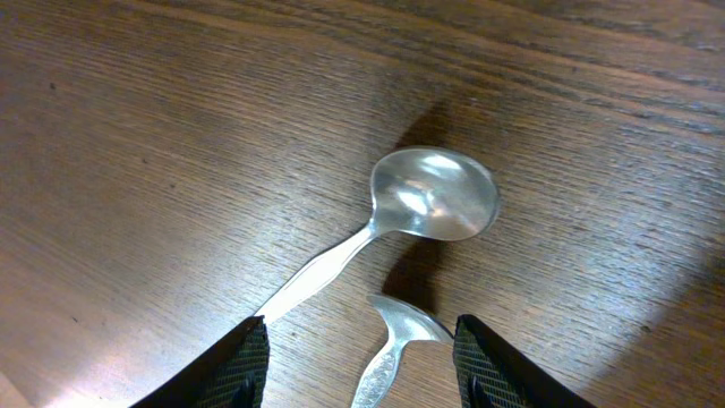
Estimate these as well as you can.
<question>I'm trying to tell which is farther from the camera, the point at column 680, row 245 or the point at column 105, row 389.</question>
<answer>The point at column 105, row 389</answer>
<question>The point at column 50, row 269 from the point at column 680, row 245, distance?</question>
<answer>295 millimeters</answer>
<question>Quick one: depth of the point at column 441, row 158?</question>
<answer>83 millimeters</answer>
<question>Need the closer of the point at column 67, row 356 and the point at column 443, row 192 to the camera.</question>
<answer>The point at column 443, row 192</answer>
